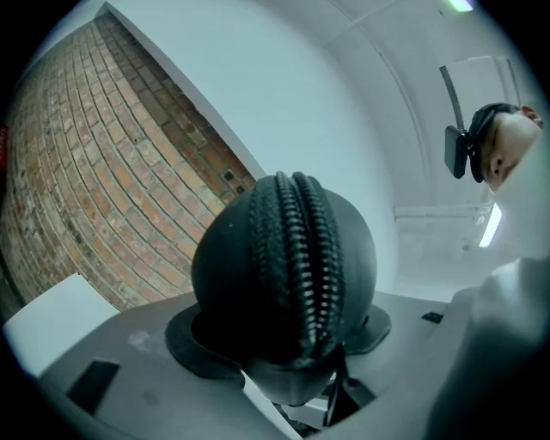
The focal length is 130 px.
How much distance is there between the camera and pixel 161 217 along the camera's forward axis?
34.9 centimetres

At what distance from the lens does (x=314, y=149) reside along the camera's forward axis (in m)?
0.523

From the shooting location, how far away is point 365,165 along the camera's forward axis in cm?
84.3

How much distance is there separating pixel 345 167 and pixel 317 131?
27.0 centimetres

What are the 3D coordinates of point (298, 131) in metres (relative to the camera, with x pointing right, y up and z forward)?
(0.088, 0.360, 0.472)

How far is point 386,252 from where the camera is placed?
1.260m

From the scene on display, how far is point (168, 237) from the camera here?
362 millimetres

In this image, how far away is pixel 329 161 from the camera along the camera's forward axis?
0.581m

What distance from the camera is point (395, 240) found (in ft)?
5.131

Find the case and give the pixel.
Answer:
[283, 257]

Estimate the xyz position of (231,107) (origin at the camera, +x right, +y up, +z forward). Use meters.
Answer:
(-0.145, 0.356, 0.326)

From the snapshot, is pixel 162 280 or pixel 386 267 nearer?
pixel 162 280

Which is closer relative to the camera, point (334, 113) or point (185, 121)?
point (185, 121)

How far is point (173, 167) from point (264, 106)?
1.284 ft

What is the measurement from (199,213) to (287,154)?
379 mm

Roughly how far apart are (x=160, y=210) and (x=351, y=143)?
3.526 feet

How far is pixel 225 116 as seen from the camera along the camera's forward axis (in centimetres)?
31.9
